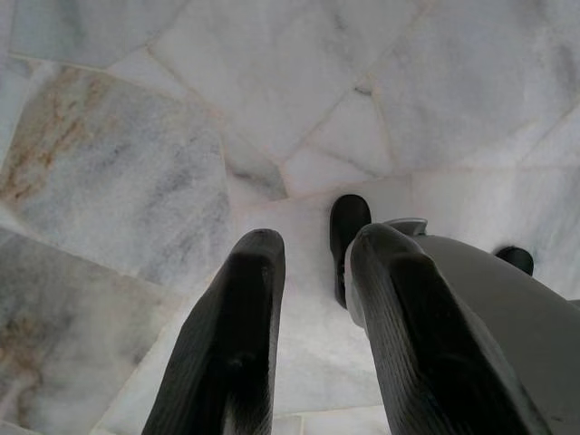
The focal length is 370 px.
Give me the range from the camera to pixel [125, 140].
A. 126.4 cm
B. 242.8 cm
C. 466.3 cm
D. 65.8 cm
D
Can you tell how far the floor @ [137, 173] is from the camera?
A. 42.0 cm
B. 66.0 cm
B
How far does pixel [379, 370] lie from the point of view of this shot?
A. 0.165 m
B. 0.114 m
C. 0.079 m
C
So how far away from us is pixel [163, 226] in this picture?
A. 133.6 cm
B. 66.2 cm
B
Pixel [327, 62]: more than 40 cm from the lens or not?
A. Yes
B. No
A
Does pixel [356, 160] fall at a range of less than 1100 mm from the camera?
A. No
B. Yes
B
